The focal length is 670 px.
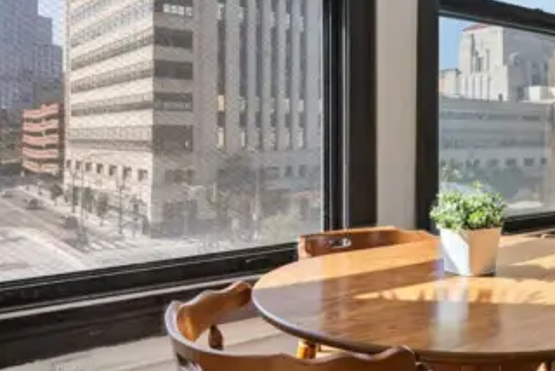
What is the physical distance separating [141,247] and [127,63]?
23.4 inches

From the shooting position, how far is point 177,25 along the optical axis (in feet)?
7.52

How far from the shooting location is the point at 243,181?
2483 millimetres

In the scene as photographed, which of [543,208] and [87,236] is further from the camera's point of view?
[543,208]

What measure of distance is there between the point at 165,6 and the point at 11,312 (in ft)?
3.42

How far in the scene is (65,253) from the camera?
2152 mm

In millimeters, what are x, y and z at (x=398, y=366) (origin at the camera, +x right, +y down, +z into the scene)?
(201, 296, 1109)

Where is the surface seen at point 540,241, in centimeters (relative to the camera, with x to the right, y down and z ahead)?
(88, 19, 216)

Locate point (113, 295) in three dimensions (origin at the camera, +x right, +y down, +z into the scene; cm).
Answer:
(-49, 33, 217)

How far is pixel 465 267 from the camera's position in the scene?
66.8 inches

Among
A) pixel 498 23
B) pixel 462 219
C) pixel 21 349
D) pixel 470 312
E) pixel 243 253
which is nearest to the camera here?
pixel 470 312

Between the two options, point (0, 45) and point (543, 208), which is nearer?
point (0, 45)

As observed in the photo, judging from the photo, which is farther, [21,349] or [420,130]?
[420,130]

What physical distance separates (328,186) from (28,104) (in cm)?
111

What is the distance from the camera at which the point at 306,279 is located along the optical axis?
1.72m

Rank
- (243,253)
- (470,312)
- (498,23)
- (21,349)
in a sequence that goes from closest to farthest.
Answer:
(470,312)
(21,349)
(243,253)
(498,23)

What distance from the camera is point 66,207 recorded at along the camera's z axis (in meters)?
2.14

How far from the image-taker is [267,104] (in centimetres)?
250

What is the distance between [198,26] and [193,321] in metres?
1.22

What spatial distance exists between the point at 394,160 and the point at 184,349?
5.60ft

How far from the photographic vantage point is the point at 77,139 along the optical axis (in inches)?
84.6

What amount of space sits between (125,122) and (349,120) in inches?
32.8

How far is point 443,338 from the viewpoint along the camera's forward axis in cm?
120
